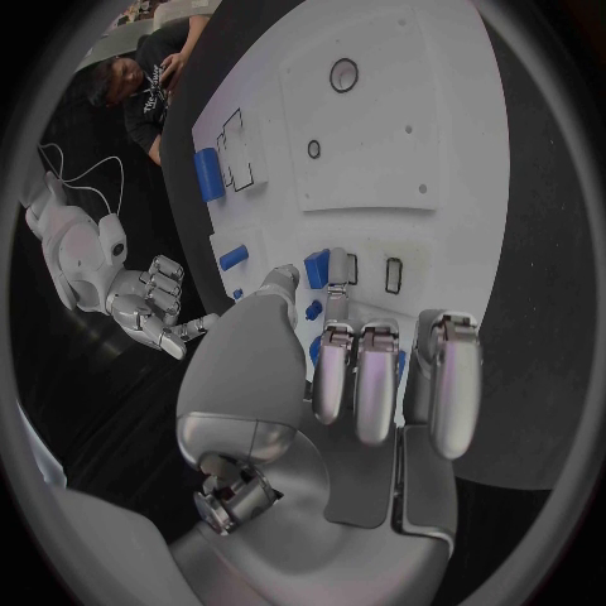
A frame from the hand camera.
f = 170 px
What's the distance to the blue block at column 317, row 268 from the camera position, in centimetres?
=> Approximately 13.0 centimetres.
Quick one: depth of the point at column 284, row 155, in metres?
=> It's roughly 0.140 metres from the lens.
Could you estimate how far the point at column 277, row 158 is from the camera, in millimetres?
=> Looks like 145 millimetres.
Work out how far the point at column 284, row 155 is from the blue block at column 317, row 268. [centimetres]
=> About 9.6 centimetres.
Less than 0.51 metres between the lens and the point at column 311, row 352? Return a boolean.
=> true
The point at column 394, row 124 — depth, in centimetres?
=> 7.7 centimetres.
